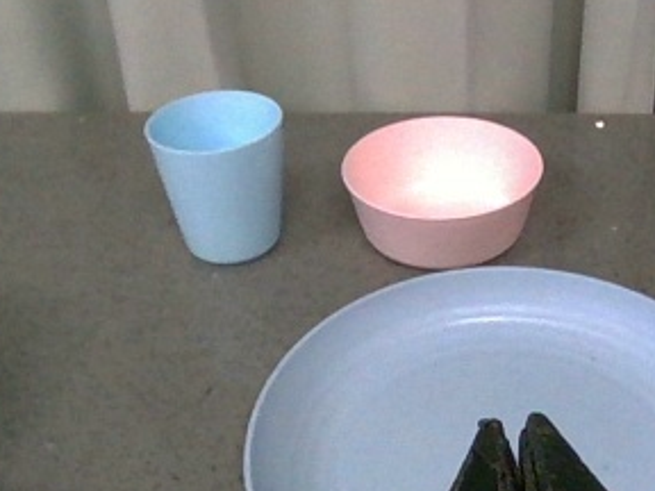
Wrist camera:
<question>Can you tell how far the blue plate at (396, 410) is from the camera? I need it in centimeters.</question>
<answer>approximately 42.1 centimeters</answer>
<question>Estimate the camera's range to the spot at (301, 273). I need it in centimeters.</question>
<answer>approximately 53.7 centimeters</answer>
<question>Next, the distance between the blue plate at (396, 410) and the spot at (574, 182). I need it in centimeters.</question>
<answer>approximately 25.3 centimeters</answer>
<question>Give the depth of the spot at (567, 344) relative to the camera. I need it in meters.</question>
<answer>approximately 0.448 meters</answer>
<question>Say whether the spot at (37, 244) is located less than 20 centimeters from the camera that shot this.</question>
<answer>no</answer>
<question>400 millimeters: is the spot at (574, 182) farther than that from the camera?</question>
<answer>yes</answer>
